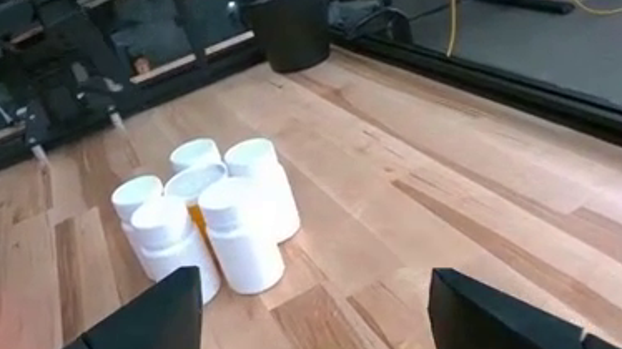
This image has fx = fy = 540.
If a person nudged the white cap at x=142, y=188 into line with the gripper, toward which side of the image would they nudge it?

right

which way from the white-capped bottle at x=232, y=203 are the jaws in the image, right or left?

right

